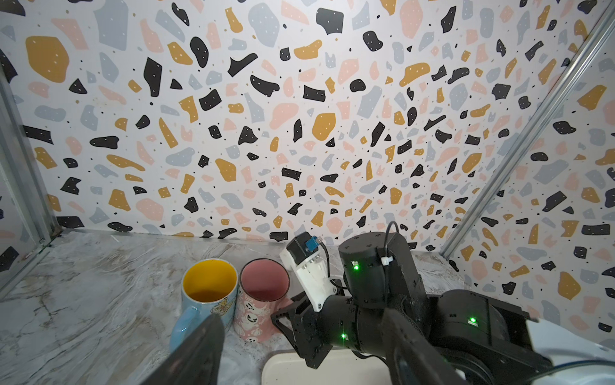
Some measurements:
**Where should a robot be, left or right of the blue mug at [210, 279], to push it away from the side edge of the picture it's nearest?**
Left.

**If the gripper's lateral error is its position minus the blue mug at [210, 279]'s, with rightward positive in the camera view, is that error positive or negative?**
Positive.

